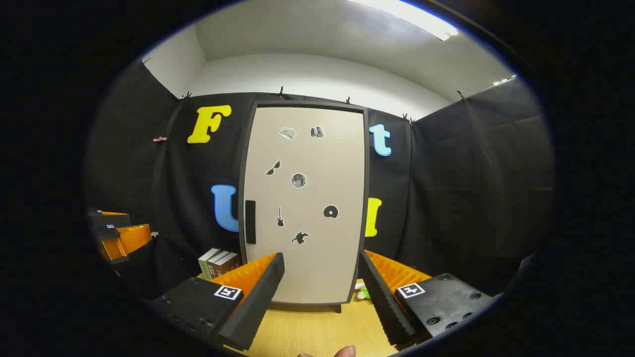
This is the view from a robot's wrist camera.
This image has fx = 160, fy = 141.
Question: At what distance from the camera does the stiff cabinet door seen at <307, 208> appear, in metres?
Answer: 0.447

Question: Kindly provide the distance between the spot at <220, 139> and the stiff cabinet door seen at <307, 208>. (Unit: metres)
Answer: 0.795

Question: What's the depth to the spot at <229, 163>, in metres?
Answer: 0.835

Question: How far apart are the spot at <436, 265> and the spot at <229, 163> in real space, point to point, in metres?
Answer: 1.503

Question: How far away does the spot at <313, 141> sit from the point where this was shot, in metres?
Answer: 0.462

